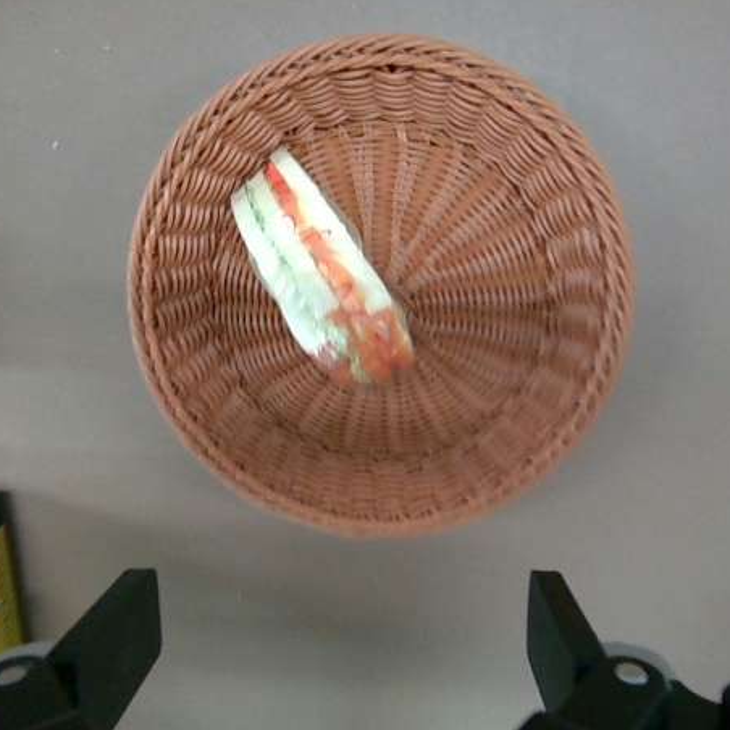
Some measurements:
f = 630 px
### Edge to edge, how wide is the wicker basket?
288 millimetres.

